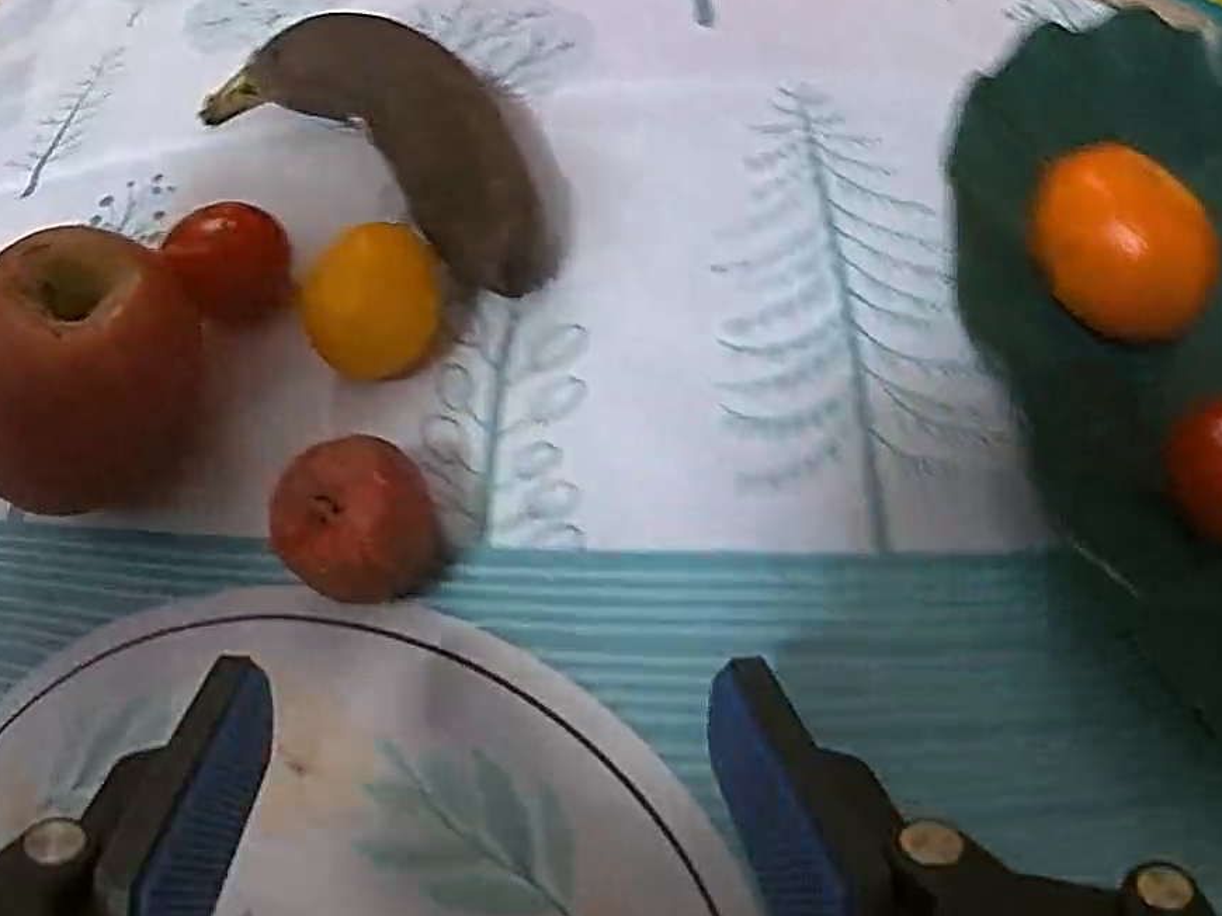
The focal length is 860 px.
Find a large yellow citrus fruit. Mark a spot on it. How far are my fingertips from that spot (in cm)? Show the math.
Where the fingertips would meet: pixel (496, 683), depth ≈ 12.9 cm
Large yellow citrus fruit: pixel (372, 308), depth ≈ 17.9 cm
Forward = object depth − fingertip depth = 17.9 − 12.9 = 5.0 cm
Right of the fingertips ≈ -2.6 cm
Down from the fingertips ≈ -6.6 cm
Distance = √(forward² + right² + down²) = √(5.0² + (-2.6)² + (-6.6)²) = 8.7 cm
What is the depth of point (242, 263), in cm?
20.1
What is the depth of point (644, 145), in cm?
22.2
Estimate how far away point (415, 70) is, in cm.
21.2
